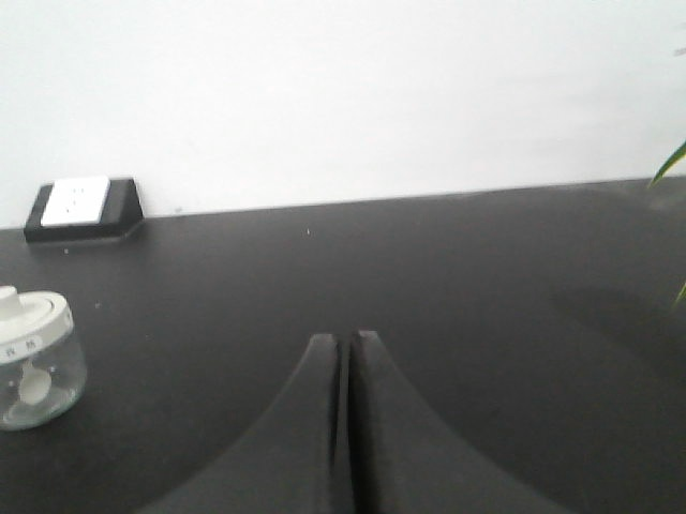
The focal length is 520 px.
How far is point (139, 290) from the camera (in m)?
0.62
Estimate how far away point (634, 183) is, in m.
0.83
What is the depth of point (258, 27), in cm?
76.4
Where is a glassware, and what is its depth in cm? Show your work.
Pixel: (33, 359)
Endpoints: (43, 291), (43, 423)
Size in the image = 423 - 291 = 132 px
Actual size ≈ 10.2 cm
Depth = focal length × actual size / size in the image = 520 × 10.2 / 132 = 40.2 cm
